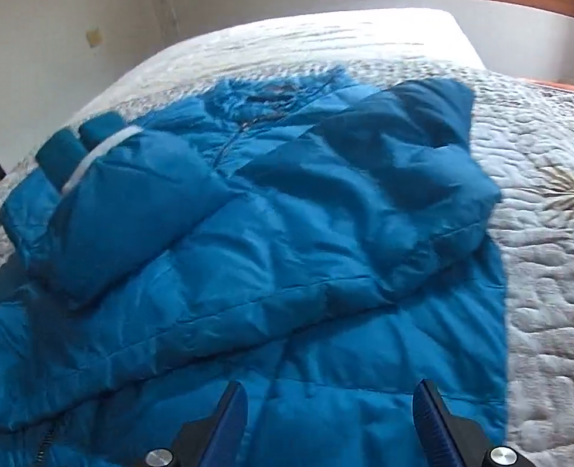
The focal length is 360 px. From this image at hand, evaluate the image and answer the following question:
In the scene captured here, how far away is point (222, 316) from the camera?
6.21 inches

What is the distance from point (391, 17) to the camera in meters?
0.825

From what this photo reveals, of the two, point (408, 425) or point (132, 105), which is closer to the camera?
point (408, 425)

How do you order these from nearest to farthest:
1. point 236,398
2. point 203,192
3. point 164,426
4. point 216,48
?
1. point 236,398
2. point 164,426
3. point 203,192
4. point 216,48

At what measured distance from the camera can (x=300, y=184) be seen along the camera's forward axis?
0.764 feet

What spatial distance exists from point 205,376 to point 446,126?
0.217 meters

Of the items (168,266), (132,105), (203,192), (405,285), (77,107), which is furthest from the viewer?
(77,107)

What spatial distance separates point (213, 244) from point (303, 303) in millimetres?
67

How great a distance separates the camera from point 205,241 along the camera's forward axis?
0.204 m

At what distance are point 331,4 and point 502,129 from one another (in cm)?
167.7

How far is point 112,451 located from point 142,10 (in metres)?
2.225

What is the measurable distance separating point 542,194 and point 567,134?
0.563 ft

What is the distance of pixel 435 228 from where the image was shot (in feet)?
0.568

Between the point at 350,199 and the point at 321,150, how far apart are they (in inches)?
2.09

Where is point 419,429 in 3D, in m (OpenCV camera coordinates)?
(0.041, 0.061, 0.095)

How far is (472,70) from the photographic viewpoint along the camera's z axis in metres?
0.431

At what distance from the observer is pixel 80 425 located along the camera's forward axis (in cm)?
14.6

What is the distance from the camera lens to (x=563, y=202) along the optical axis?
0.682 feet

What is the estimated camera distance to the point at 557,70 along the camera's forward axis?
4.519 ft

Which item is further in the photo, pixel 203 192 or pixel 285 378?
pixel 203 192

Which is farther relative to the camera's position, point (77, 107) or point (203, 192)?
point (77, 107)

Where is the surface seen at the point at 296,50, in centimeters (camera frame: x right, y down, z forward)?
(0.8, -36.4, 65.2)

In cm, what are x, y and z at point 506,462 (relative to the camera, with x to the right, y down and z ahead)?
(4.9, 5.0, 5.8)
